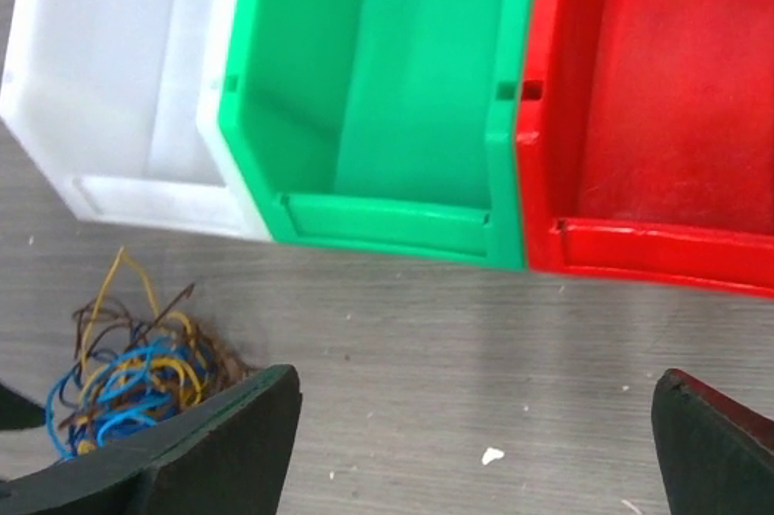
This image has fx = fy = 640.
> After turning this image 90 degrees to the right, is the white bin near x=123, y=12 in the top or bottom half?
top
> If the white bin near x=123, y=12 were pushed to the left in the image, would it end up nearer the photo's centre?
no
